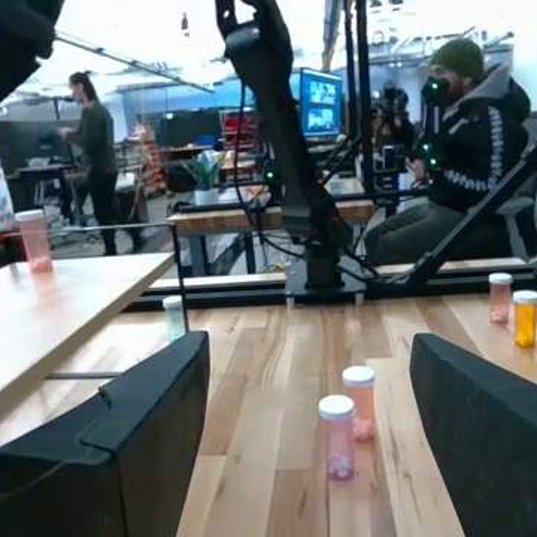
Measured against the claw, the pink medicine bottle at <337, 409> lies right.
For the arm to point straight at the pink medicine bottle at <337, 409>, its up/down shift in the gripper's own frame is 6 inches down.
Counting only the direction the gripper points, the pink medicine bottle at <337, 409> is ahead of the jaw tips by 8 inches.
